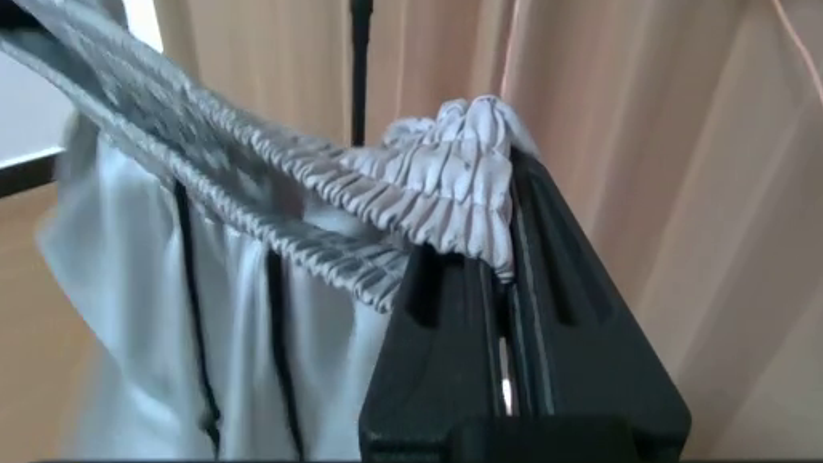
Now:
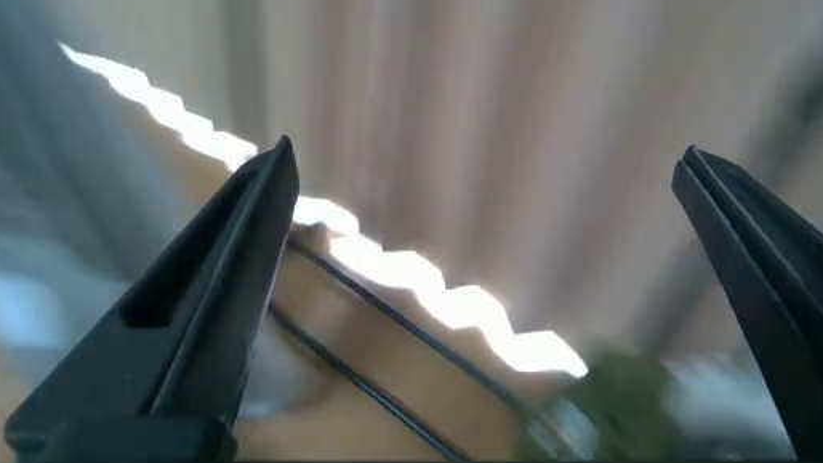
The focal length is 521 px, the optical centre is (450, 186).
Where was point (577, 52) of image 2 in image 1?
[689, 186]
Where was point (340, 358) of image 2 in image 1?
out of view
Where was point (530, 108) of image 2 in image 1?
[635, 238]
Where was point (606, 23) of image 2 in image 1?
[722, 158]
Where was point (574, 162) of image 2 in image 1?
[685, 298]
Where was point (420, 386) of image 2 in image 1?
out of view
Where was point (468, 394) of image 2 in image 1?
out of view
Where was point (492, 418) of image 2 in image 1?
out of view
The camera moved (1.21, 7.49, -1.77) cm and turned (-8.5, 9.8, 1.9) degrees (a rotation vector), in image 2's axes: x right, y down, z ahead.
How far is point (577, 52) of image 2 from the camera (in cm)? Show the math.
Match in image 1: (689, 186)
Lens distortion: small
Without the rotation = (689, 186) rotated by (8.5, -9.8, -1.9) degrees = (589, 104)
Parallax in y = 104 - 52 = 52 px
Pixels from centre = 104 - 186 = -82 px
Depth = (focal length × move down - pixels from centre × move ahead) / parallax = (521 × 7.49 - (-82) × (-1.77)) / 52 = (3902.29 - 145.14) / 52 = 3757.15 / 52 = 72.3 cm
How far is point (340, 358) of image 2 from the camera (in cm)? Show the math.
Match in image 1: out of view, so can't triangulate
Estimated depth ≈ 98.4 cm
